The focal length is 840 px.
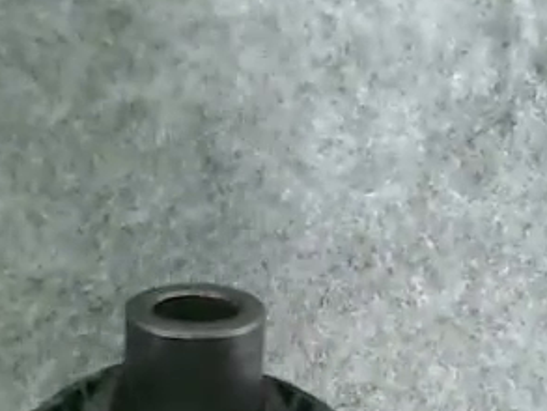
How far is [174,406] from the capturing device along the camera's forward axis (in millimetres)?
110

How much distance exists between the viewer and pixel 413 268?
17.1 cm

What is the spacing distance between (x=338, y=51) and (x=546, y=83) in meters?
0.050

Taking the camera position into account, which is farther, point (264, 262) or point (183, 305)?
point (264, 262)

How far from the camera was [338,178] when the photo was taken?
16.7 cm

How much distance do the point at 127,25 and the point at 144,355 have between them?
0.069m

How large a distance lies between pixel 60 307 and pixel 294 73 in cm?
6.3

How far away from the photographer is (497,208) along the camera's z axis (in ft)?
0.590

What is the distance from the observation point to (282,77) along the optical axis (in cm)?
16.5

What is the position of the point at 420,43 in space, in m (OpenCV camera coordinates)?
(0.030, -0.033, 0.177)

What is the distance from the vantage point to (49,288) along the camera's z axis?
0.144m

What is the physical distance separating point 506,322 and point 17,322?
3.92 inches

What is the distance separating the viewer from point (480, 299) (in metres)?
0.176

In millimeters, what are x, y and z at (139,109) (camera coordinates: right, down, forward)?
(-24, -17, 153)

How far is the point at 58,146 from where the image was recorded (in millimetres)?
147

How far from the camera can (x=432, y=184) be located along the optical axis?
17.5 cm

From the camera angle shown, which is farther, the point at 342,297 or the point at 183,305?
the point at 342,297

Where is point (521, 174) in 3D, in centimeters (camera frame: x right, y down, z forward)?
(5.3, -0.6, 18.3)

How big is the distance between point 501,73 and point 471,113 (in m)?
0.012

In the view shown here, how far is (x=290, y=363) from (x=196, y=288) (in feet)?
0.136

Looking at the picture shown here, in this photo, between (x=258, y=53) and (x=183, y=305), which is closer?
(x=183, y=305)
